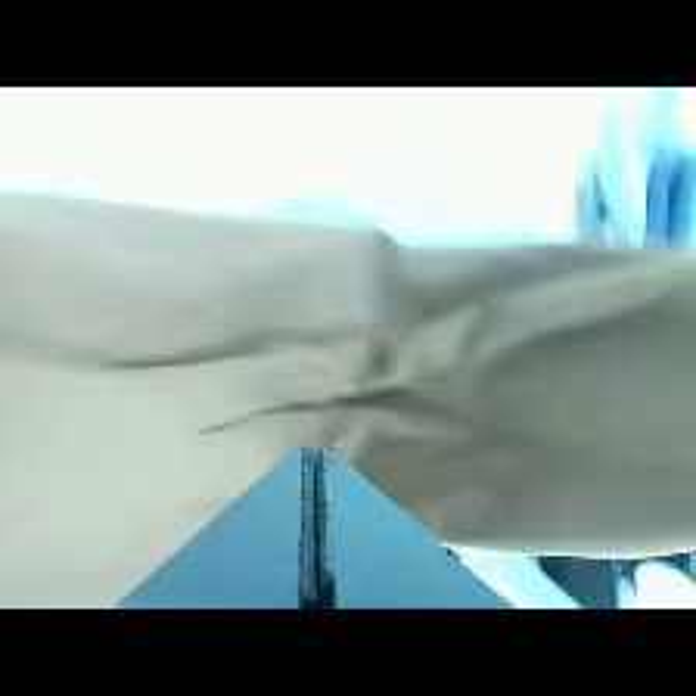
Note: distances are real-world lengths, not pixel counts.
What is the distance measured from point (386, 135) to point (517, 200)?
14.5cm

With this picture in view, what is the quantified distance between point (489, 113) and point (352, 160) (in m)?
0.13

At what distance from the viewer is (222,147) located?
336mm

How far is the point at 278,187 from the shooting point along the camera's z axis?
14.32 inches

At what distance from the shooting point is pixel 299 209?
37.7 cm

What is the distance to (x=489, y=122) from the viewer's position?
0.47m

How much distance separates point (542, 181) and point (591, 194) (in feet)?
0.22

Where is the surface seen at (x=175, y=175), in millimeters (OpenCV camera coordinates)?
(-64, -80, 323)

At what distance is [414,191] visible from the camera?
1.430ft

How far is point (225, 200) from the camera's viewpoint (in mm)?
344

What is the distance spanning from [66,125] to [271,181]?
0.347 feet

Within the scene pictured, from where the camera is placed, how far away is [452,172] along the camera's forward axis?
45.6 cm

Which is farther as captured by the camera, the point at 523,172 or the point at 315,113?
the point at 523,172

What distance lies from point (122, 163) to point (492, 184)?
26.9 centimetres

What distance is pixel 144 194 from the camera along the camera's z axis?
0.31m

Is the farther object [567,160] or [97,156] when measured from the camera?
[567,160]

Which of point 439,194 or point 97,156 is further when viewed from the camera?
point 439,194

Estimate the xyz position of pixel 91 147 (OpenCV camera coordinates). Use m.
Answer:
(-0.092, -0.084, 0.294)

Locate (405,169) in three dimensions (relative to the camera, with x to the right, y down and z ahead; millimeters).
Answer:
(46, -109, 426)

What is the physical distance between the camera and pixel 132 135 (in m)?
0.30

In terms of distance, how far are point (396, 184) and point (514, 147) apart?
124mm
